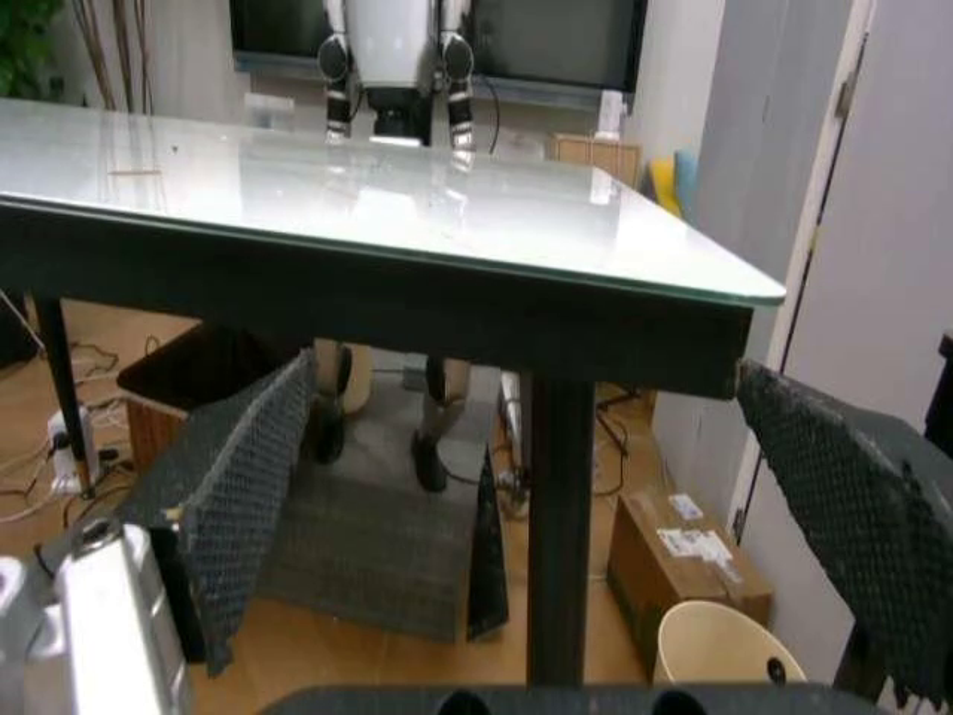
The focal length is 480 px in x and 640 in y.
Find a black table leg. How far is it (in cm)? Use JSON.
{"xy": [563, 402], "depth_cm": 32.3}
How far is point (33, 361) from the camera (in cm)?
186.0
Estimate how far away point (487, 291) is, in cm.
24.8
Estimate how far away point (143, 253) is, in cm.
26.8
